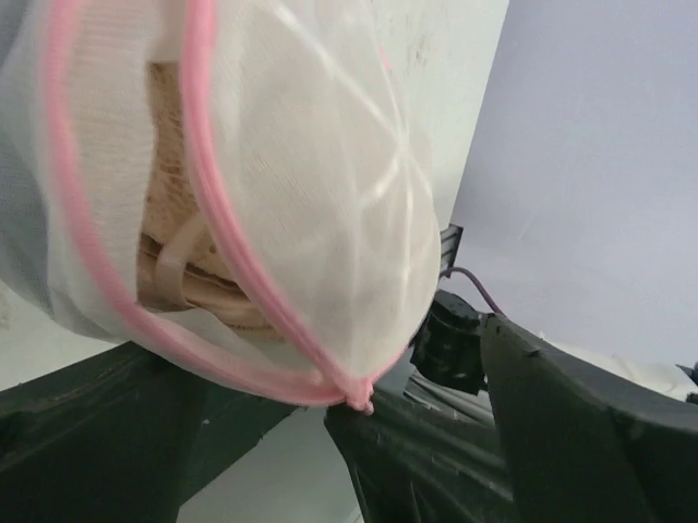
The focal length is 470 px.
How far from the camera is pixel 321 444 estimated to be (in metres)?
0.57

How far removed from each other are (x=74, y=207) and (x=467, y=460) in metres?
0.15

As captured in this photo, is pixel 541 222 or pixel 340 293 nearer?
pixel 340 293

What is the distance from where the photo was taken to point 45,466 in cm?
7.2

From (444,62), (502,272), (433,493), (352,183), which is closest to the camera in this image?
(352,183)

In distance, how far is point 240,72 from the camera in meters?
0.10

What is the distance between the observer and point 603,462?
0.07 m

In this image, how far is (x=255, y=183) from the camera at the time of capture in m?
0.11

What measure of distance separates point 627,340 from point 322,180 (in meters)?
0.73

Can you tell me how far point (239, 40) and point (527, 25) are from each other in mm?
694

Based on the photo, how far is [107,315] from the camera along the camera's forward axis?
0.328 feet

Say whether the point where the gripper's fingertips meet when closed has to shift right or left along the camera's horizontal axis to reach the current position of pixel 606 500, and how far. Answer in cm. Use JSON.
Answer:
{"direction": "right", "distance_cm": 4.0}

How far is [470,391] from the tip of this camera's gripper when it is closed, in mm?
354

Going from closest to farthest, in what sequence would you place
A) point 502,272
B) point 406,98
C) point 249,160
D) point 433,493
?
point 249,160 < point 433,493 < point 406,98 < point 502,272

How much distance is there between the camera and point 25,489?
68 millimetres

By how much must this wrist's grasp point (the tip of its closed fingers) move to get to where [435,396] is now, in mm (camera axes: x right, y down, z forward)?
(93, 124, 348)

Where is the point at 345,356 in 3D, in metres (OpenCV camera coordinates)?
(-0.001, 0.030, 0.151)

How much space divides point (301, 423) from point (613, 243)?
511mm

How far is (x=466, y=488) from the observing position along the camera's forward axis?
0.535ft

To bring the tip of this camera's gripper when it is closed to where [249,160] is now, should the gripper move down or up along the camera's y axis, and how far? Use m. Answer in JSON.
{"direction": "up", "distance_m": 0.042}

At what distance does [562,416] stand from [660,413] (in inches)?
0.76

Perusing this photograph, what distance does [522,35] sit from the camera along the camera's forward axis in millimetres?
674

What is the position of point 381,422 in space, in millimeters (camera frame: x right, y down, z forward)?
(11, 57, 166)

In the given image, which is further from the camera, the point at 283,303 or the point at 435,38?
the point at 435,38

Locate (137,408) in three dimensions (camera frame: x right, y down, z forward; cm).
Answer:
(-4.4, 3.1, 10.0)

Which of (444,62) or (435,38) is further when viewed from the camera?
(444,62)

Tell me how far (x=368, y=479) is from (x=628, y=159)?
2.104 ft
